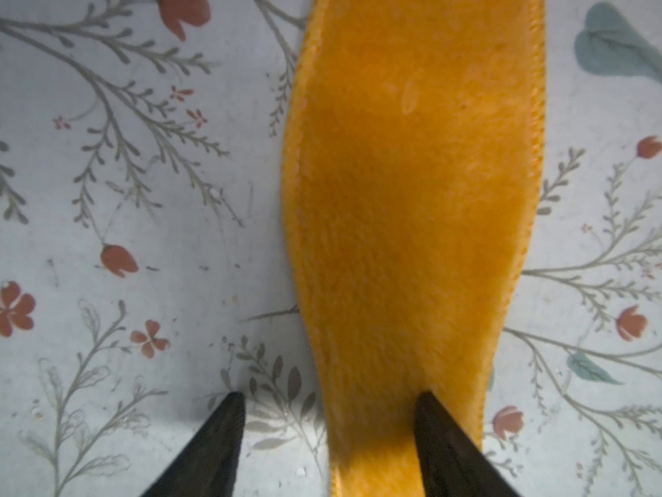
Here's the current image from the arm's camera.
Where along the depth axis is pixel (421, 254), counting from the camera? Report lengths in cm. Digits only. 8.9
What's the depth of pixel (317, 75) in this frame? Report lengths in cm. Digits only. 8.1
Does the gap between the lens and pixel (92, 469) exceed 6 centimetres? Yep.
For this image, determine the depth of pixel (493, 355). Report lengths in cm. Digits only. 9.8
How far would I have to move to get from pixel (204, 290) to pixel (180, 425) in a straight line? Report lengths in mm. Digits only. 48
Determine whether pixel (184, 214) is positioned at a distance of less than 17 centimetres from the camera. Yep.
